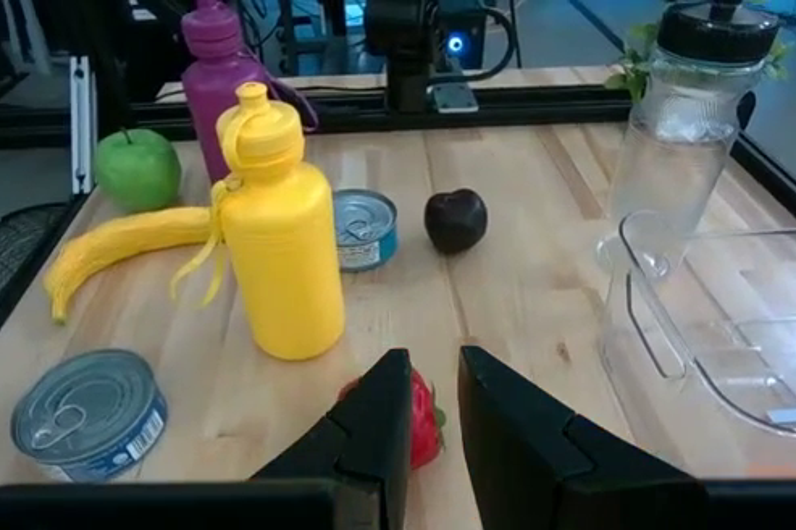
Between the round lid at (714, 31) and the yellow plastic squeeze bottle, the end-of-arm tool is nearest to the yellow plastic squeeze bottle.
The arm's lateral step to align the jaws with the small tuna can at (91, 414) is 203 mm to the left.
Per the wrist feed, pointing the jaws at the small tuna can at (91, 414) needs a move down.
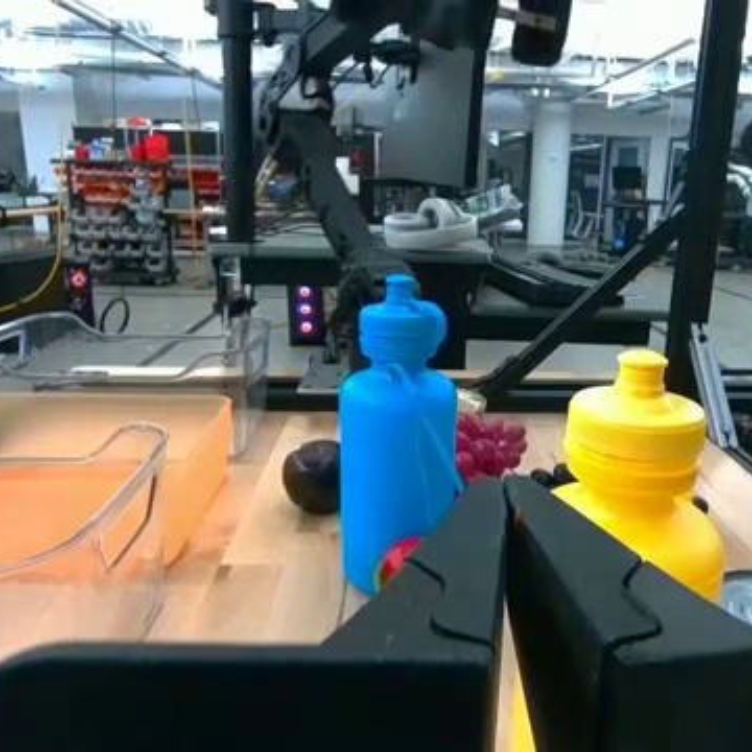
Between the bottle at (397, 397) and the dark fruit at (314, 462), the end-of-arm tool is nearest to the bottle.
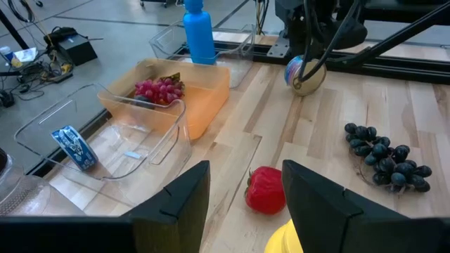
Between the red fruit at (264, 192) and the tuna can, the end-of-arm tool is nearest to the red fruit.
